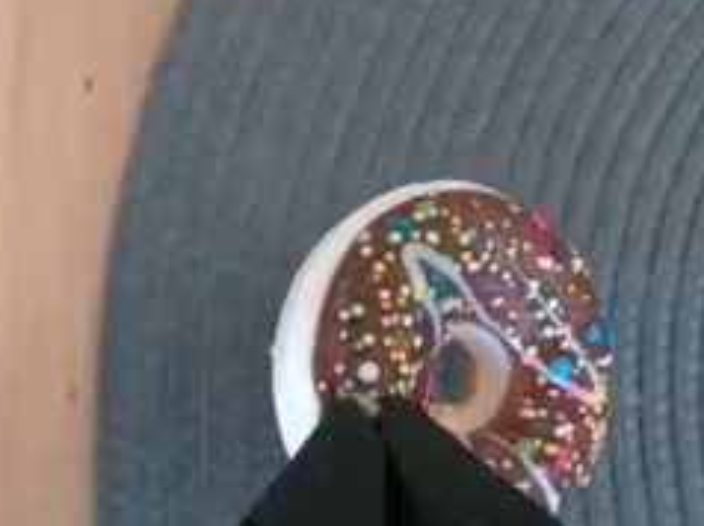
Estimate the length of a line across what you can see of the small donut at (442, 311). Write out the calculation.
True size ≈ 4.5 cm
Edge pixels: (286, 298), (610, 368)
Size in the image = √((610 − 286)² + (368 − 298)²) = 331 px
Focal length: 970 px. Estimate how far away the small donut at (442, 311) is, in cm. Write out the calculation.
Depth = focal length × true size / size in the image = 970 × 4.5 / 331 = 13.2 cm
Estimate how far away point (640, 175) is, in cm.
15.2
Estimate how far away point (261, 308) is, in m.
0.141
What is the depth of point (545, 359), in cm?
12.8
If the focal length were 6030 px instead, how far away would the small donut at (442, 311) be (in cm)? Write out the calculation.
Depth = focal length × true size / size in the image = 6030 × 4.5 / 331 = 82.0 cm
